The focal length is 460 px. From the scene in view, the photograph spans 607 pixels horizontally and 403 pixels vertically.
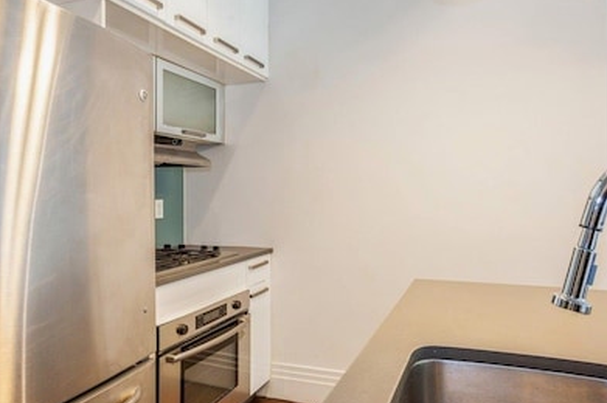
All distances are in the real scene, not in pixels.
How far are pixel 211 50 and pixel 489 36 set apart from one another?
4.62 feet

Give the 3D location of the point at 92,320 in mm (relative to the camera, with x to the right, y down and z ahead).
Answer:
(-571, 321, 1250)

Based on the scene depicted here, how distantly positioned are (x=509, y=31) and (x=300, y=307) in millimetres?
1874

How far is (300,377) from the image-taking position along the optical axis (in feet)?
8.86

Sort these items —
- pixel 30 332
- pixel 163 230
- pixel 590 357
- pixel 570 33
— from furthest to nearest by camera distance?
pixel 163 230 > pixel 570 33 > pixel 30 332 > pixel 590 357

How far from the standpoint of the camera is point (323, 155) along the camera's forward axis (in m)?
2.64

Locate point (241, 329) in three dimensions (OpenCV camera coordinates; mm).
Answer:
(-320, 661, 2376)

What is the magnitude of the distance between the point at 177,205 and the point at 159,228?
0.24 m

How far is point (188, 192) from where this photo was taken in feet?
9.49

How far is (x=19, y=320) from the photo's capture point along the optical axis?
1.05 metres

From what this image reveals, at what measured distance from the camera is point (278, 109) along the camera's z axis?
2.72m

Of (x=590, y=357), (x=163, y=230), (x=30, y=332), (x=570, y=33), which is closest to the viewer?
(x=590, y=357)

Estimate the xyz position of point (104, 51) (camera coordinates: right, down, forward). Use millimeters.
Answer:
(-560, -423, 1294)

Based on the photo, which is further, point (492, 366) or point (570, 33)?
point (570, 33)

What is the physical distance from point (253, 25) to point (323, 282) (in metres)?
1.52

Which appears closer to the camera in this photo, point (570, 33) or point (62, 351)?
point (62, 351)

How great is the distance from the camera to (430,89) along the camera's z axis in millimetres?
2433

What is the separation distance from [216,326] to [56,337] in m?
1.05

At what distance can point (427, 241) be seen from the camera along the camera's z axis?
2448mm

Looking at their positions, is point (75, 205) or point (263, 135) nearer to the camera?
point (75, 205)

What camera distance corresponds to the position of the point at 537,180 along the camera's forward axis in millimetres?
2262

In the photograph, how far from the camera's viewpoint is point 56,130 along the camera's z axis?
1.14m

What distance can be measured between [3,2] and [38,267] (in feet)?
1.98
